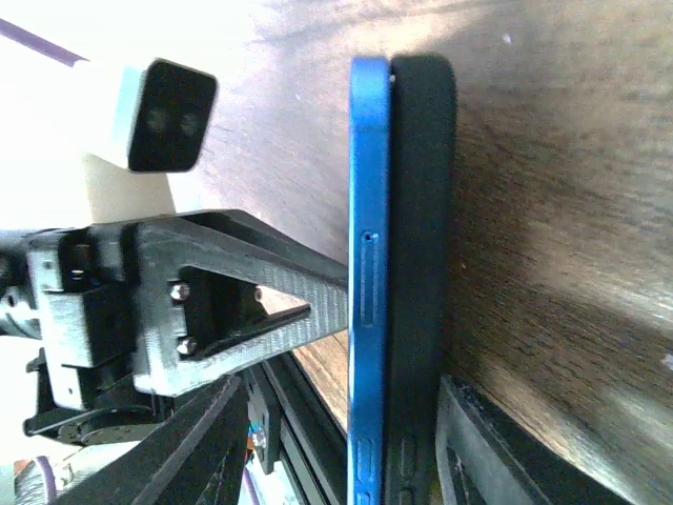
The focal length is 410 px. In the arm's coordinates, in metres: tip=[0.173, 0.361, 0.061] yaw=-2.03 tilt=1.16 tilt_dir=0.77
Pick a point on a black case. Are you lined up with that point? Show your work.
Black case: at (421, 262)
Spot straight below the gripper: (350, 398)
Offset right in the image ≈ 0.011 m
Offset up in the image ≈ 0.033 m
Image right, in the arm's axes = (cos(yaw), sin(yaw)) = (cos(-2.03), sin(-2.03)) = (-0.443, -0.896)
Image up, in the arm's axes = (-sin(yaw), cos(yaw)) = (0.896, -0.443)
Move = offset right × image right + offset up × image up = 0.011 × (-0.443, -0.896) + 0.033 × (0.896, -0.443) = (0.025, -0.024) m
Goal = tip + move = (0.173, 0.361) + (0.025, -0.024) = (0.198, 0.337) m
Distance to move = √(0.025² + (-0.024)²) = 0.035 m
Lined up (within 0.02 m)? 0.035 ≥ 0.02, so no
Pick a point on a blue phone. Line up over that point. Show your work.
Blue phone: at (369, 262)
Spot straight below the gripper: (350, 398)
Offset right in the image ≈ 0.008 m
Offset up in the image ≈ 0.034 m
Image right, in the arm's axes = (cos(yaw), sin(yaw)) = (cos(-2.03), sin(-2.03)) = (-0.443, -0.896)
Image up, in the arm's axes = (-sin(yaw), cos(yaw)) = (0.896, -0.443)
Move = offset right × image right + offset up × image up = 0.008 × (-0.443, -0.896) + 0.034 × (0.896, -0.443) = (0.027, -0.022) m
Goal = tip + move = (0.173, 0.361) + (0.027, -0.022) = (0.200, 0.339) m
Distance to move = √(0.027² + (-0.022)²) = 0.035 m
Lined up before the move (within 0.02 m)? 0.035 ≥ 0.02, so no
